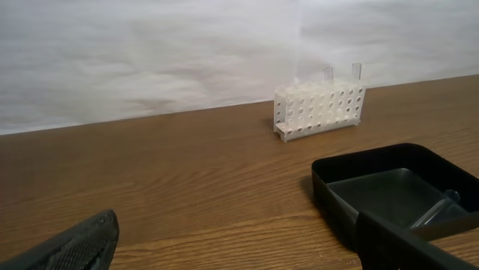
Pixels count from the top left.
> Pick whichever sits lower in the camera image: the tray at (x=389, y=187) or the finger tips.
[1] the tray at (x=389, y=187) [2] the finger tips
2
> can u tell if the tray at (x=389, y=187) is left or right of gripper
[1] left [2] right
2
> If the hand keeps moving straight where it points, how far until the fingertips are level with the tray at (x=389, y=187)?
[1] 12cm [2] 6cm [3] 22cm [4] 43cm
3
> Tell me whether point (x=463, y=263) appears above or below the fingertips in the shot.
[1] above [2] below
2
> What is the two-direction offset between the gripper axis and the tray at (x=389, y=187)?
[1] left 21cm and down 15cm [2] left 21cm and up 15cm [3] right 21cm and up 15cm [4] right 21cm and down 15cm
4
